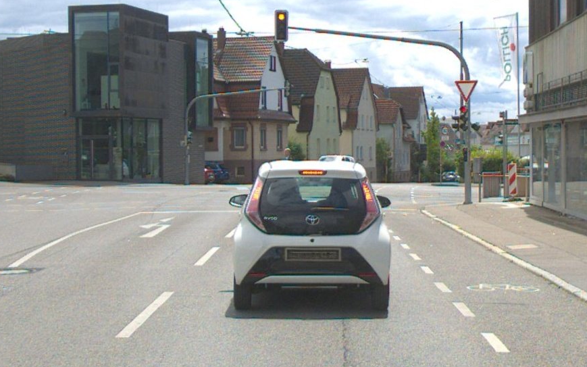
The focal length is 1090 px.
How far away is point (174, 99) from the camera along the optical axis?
70.8 meters

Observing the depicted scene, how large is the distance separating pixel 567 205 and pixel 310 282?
58.4 feet

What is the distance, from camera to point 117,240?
20487 mm

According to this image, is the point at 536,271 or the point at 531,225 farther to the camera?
the point at 531,225

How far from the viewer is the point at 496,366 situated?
26.9 feet

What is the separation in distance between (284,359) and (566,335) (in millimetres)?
2817

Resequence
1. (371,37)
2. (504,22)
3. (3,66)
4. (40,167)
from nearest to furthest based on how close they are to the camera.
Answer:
(371,37), (40,167), (3,66), (504,22)

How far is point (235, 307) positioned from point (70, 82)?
5620cm

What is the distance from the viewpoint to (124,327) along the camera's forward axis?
10050 mm

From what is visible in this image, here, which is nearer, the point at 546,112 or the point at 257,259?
the point at 257,259

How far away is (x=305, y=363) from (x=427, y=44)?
2948 centimetres

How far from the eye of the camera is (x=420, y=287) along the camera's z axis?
13271mm

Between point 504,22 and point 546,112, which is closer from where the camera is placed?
point 546,112

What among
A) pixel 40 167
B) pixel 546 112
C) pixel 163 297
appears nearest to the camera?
pixel 163 297

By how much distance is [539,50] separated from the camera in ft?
98.6

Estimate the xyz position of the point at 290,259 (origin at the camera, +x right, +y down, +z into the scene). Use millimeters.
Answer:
(-26, 668, 10142)

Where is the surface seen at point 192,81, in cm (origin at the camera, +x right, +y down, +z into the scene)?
(-672, -647, 7308)

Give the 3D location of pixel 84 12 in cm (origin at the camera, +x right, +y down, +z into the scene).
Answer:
(-1206, -948, 6409)

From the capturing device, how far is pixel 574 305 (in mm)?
11791

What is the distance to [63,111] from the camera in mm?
65364

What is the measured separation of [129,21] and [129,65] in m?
2.40

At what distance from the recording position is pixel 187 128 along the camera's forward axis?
2709 inches

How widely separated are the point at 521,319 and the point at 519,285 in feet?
9.88
